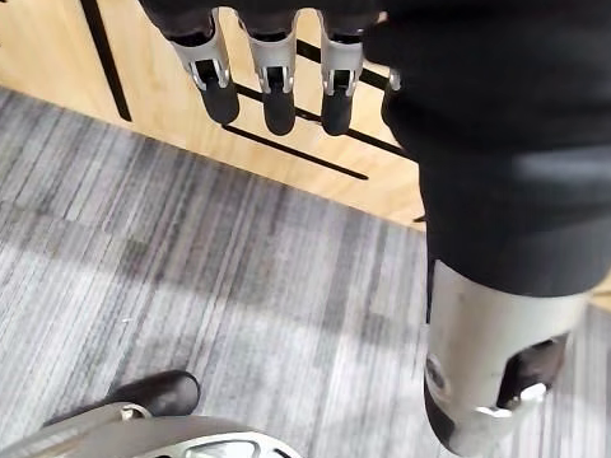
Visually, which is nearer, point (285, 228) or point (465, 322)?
point (465, 322)

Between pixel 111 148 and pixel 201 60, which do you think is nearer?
pixel 201 60

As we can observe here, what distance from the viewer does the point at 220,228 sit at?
0.628m

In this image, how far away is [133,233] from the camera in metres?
0.585

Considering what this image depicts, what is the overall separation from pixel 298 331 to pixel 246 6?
0.593 m

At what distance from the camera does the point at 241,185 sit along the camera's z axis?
65.5 centimetres

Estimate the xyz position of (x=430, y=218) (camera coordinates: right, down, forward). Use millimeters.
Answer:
(26, -2, 78)

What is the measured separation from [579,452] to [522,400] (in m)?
0.943

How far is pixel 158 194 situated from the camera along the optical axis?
60.8 centimetres

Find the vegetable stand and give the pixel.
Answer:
[15, 47]

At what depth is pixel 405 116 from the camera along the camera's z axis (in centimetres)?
6.9

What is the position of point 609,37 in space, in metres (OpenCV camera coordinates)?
(0.035, -0.022, 0.043)

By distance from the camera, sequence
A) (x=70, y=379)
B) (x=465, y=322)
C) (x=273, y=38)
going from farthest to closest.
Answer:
1. (x=70, y=379)
2. (x=273, y=38)
3. (x=465, y=322)

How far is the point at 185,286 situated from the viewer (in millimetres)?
593

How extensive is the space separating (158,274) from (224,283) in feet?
0.321

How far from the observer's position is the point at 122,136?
2.008 ft

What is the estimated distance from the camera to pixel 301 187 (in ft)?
2.196

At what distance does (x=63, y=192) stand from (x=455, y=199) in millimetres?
630
